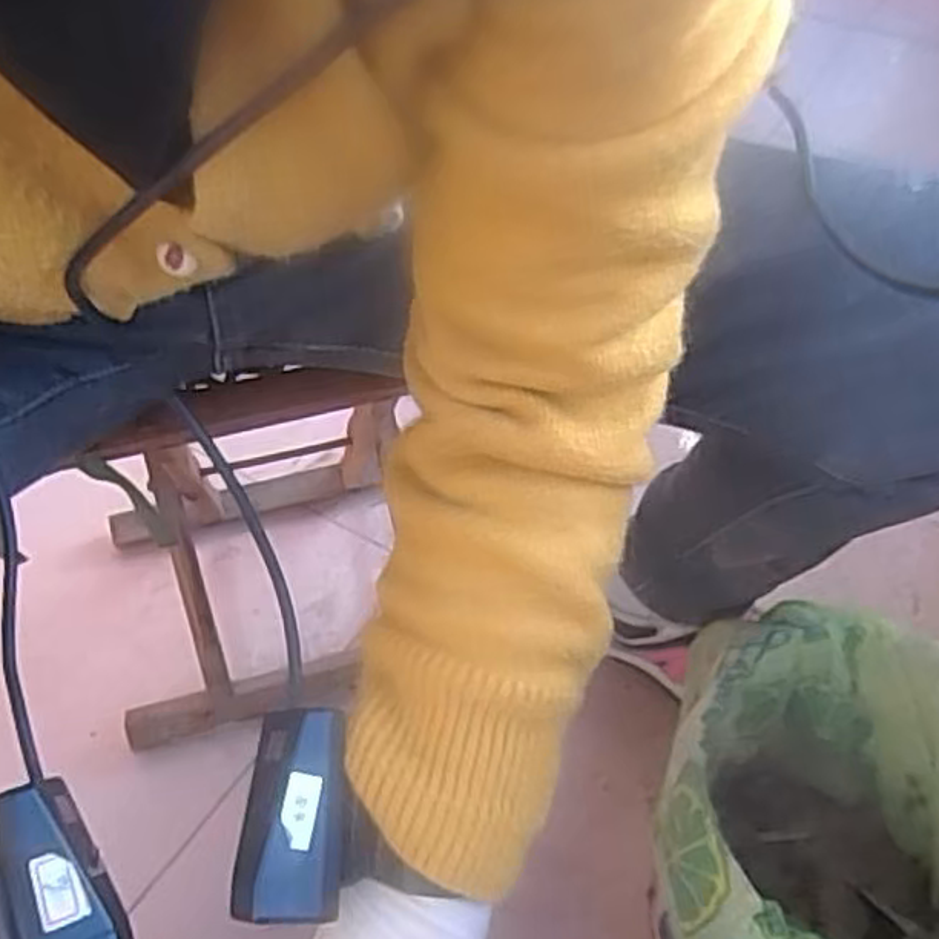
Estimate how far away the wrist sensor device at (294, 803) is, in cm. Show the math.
Opposite edges: (295, 708), (283, 925)
Physical size ~ 7.5 cm
Apparent size = sqrt((295 - 283)**2 + (925 - 708)**2) = 217 px
Focal length ~ 960 px
Distance from the camera = focal length * physical size / apparent size = 960 * 7.5 / 217 = 33.2 cm
